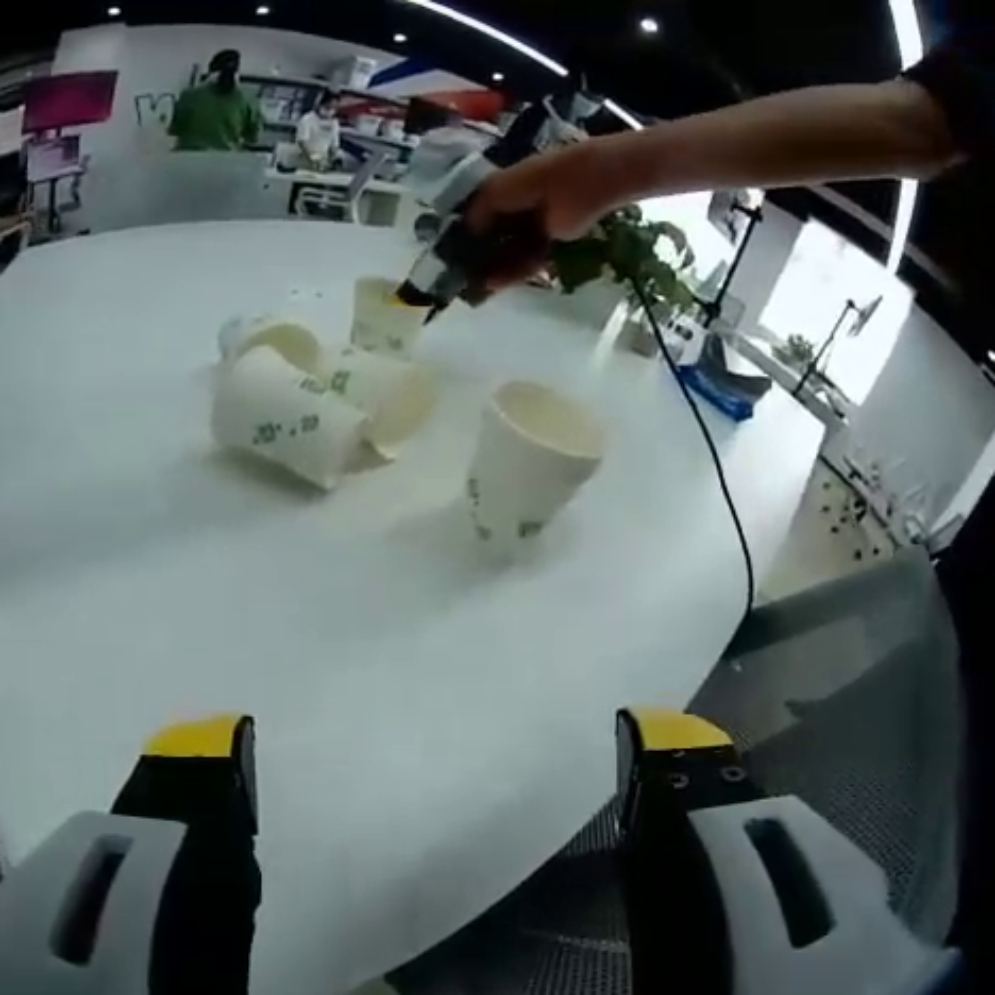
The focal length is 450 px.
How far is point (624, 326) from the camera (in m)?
0.823
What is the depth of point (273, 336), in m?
0.290
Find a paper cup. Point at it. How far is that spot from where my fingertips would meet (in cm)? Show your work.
Where the fingertips would meet: pixel (422, 682), depth ≈ 12.4 cm
Paper cup: pixel (538, 447), depth ≈ 20.9 cm
Forward = object depth − fingertip depth = 20.9 − 12.4 = 8.5 cm
Right of the fingertips ≈ 5.4 cm
Down from the fingertips ≈ -8.0 cm
Distance = √(forward² + right² + down²) = √(8.5² + 5.4² + (-8.0)²) = 12.9 cm
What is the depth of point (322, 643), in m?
0.213
